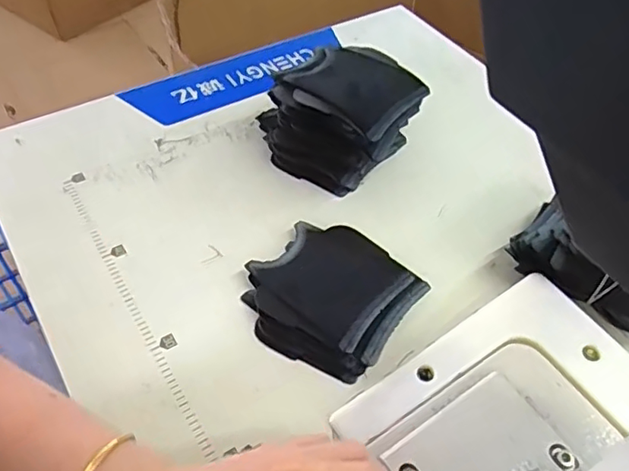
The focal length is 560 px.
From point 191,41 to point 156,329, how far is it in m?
0.78

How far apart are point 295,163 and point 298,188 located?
0.077ft

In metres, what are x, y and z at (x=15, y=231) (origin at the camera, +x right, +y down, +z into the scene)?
(-0.257, -0.004, 0.484)

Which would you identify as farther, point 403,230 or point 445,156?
point 445,156

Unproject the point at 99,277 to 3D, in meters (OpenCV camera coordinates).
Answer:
(-0.174, 0.034, 0.458)

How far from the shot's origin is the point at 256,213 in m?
0.50

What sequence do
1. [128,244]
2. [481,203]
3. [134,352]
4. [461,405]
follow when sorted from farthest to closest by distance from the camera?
[481,203]
[128,244]
[134,352]
[461,405]

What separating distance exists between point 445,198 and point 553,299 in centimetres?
14.6

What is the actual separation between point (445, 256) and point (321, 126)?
0.15 m

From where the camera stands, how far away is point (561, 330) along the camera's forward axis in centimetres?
40.9

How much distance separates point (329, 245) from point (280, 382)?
0.12m

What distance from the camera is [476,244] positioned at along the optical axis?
491 millimetres

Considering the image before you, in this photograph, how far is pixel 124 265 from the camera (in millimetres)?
462

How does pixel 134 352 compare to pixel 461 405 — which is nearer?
pixel 461 405

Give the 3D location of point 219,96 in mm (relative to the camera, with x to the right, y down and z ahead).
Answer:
(-103, -150, 609)

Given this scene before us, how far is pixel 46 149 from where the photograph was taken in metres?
0.54

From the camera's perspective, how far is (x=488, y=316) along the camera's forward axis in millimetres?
422

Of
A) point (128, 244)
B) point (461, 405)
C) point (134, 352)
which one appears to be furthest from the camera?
point (128, 244)

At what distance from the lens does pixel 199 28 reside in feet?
3.49

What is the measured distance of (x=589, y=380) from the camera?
0.39m

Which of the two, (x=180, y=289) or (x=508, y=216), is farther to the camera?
(x=508, y=216)

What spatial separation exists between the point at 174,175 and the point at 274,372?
0.22m

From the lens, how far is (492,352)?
40.4cm
